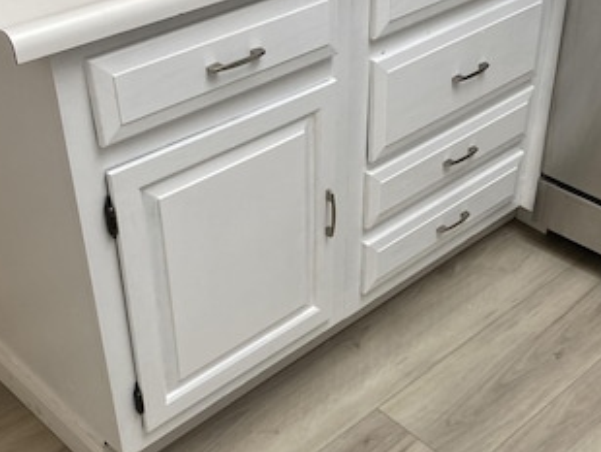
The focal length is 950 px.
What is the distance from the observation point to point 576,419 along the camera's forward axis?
1.78 meters

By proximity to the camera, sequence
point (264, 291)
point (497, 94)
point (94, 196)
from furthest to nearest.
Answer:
point (497, 94)
point (264, 291)
point (94, 196)

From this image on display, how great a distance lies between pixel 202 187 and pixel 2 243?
399mm

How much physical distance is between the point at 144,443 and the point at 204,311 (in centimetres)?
26

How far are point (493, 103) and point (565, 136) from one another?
0.23 metres

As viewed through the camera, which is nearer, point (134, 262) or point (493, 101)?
point (134, 262)

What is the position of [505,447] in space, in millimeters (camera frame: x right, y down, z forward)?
(382, 413, 1731)

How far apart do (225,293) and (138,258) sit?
0.21m

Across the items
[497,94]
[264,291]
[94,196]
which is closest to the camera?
[94,196]

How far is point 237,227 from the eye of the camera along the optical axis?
1489 millimetres

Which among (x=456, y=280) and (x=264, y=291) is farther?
(x=456, y=280)

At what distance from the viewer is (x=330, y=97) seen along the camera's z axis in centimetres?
152

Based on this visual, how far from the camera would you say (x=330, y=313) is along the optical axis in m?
1.80

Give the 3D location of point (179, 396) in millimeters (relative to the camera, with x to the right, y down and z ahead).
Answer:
(-200, 283, 1569)

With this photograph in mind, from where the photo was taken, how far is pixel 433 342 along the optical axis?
77.8 inches

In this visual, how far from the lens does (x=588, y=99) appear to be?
1.96m

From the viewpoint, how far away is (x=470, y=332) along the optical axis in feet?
6.56

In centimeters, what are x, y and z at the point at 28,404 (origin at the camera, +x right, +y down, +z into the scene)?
(-52, 34, 182)

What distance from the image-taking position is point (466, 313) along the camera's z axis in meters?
2.05

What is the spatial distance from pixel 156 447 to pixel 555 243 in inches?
43.5

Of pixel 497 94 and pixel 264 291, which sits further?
pixel 497 94

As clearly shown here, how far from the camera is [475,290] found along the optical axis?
2118 millimetres

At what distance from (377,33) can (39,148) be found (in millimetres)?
575
